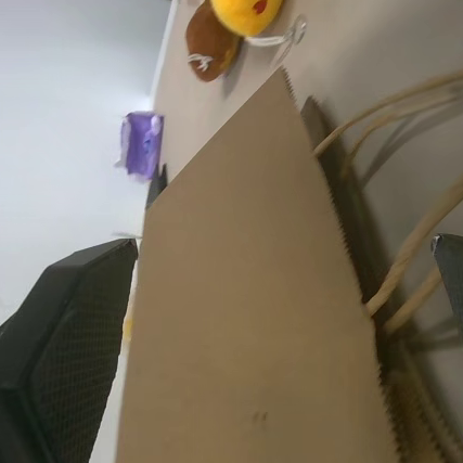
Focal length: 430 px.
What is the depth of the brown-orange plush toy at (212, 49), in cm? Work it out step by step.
True size: about 5.5 cm
Edges: (189, 21), (228, 69)
Apparent size = sqrt((228 - 189)^2 + (69 - 21)^2) = 62 px
Depth = focal length * true size / apparent size = 430 * 5.5 / 62 = 38.1 cm
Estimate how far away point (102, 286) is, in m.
0.08
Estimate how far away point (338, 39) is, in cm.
21.8
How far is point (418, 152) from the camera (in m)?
0.15
